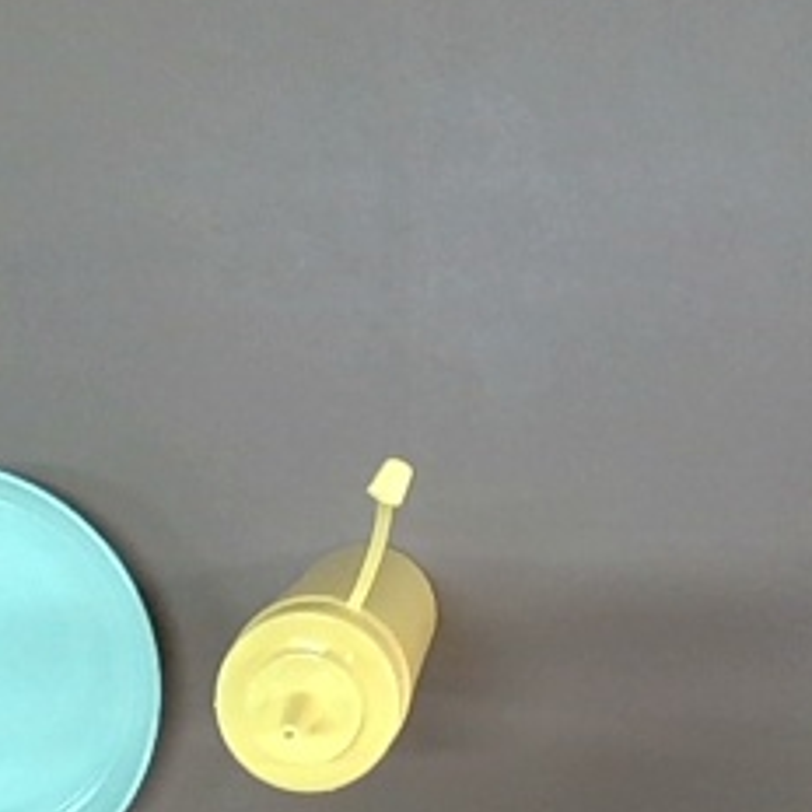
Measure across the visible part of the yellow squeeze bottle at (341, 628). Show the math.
Real size ≈ 5.3 cm
Opposite edges: (291, 585), (411, 687)
Size in pixels = sqrt((411 - 291)^2 + (687 - 585)^2) = 157 px
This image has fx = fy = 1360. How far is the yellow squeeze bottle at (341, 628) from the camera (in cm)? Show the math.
Depth = focal length * real size / size in pixels = 1360 * 5.3 / 157 = 45.9 cm
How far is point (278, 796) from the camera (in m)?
0.615
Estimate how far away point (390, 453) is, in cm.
60.2
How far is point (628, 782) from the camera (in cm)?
61.1
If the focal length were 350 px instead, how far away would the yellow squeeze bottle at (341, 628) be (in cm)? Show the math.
Depth = focal length * real size / size in pixels = 350 * 5.3 / 157 = 11.8 cm
